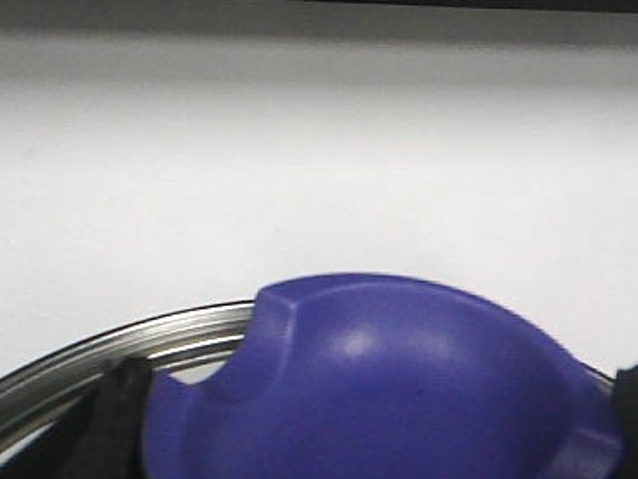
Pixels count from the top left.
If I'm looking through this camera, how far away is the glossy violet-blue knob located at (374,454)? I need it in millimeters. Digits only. 119
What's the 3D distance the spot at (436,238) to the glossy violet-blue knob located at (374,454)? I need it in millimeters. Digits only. 305
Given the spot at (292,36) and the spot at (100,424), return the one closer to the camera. spot at (100,424)
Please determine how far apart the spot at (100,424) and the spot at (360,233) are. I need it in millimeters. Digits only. 320
